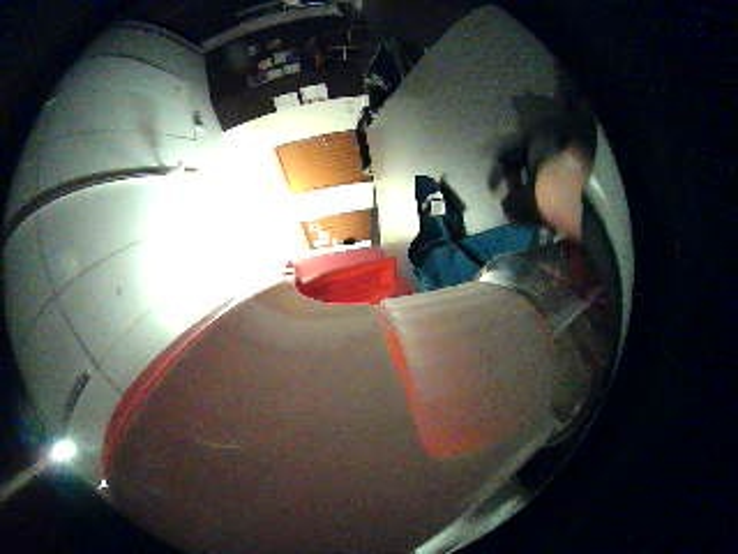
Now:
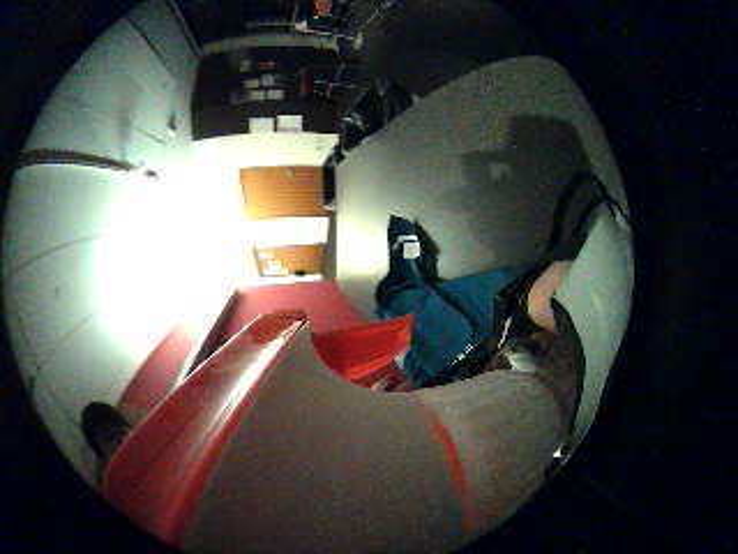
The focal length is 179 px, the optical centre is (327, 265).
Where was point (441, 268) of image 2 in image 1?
[467, 225]
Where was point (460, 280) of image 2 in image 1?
[481, 235]
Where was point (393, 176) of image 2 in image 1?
[416, 136]
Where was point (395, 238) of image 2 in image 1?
[424, 198]
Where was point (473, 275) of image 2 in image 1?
[493, 230]
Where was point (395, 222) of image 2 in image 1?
[422, 182]
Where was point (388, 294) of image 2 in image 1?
[419, 252]
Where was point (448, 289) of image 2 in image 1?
[472, 245]
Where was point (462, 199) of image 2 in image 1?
[477, 154]
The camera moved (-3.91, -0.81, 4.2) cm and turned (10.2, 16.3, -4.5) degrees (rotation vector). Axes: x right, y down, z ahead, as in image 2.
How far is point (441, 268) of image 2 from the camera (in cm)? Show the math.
In image 1: (467, 225)
Lens distortion: too large to triangulate
Estimated depth ≈ 29.2 cm
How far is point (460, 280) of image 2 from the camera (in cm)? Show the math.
In image 1: (481, 235)
Lens distortion: too large to triangulate
Estimated depth ≈ 24.4 cm
